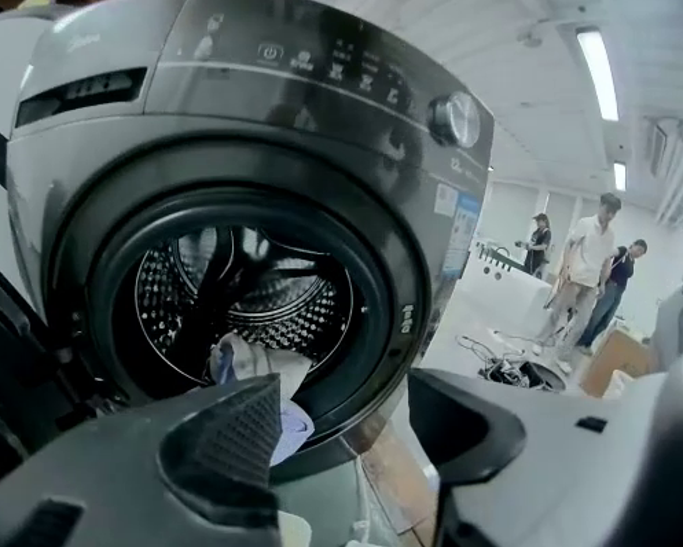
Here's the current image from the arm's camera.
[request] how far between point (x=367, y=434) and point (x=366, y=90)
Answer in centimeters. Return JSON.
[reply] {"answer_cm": 61.7}
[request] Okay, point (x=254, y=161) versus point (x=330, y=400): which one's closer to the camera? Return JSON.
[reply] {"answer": "point (x=254, y=161)"}
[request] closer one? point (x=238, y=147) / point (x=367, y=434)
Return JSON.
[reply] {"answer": "point (x=238, y=147)"}
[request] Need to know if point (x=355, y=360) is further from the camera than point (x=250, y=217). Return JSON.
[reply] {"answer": true}
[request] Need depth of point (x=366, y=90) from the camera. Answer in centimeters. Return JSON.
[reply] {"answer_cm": 14.3}
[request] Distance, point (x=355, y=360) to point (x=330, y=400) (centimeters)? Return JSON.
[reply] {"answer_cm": 9.2}
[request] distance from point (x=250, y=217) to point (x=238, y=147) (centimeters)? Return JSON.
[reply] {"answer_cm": 5.8}
